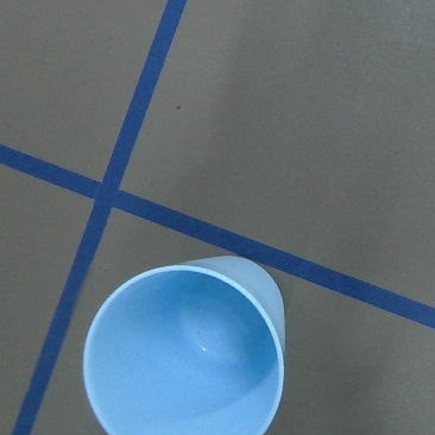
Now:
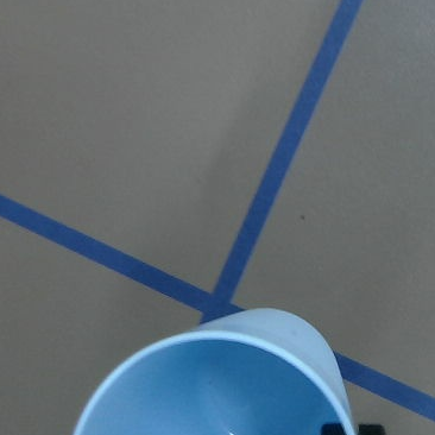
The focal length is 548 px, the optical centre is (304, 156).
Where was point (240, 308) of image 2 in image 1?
[128, 193]
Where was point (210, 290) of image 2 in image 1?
[100, 179]
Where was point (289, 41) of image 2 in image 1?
out of view
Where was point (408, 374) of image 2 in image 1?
[280, 242]
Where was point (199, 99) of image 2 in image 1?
[79, 6]
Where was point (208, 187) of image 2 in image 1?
[92, 85]
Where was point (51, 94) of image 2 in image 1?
out of view
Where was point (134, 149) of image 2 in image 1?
[25, 56]
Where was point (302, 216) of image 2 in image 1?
[178, 106]
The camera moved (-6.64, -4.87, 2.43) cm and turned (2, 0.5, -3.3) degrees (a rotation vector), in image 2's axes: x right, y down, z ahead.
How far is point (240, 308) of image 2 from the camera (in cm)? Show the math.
In image 1: (128, 193)
Lens distortion: small
Corrected for the turn = (128, 193) rotated by (-2, -0.5, 3.3) degrees = (120, 202)
Disparity in x = 120 - 240 = -120 px
Pixels from centre = 120 - 304 = -184 px
Depth = (focal length * move right - pixels from centre * move ahead) / disparity = (548 * (-6.64) - (-184) * 2.43) / (-120) = (-3638.72 - (-447.12)) / (-120) = -3191.6 / (-120) = 26.6 cm
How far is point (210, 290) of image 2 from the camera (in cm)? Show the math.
In image 1: (100, 179)
Lens distortion: small
Corrected for the turn = (100, 179) rotated by (-2, -0.5, 3.3) degrees = (93, 186)
Disparity in x = 93 - 210 = -117 px
Pixels from centre = 93 - 304 = -211 px
Depth = (focal length * move right - pixels from centre * move ahead) / disparity = (548 * (-6.64) - (-211) * 2.43) / (-117) = (-3638.72 - (-512.73)) / (-117) = -3125.99 / (-117) = 26.7 cm
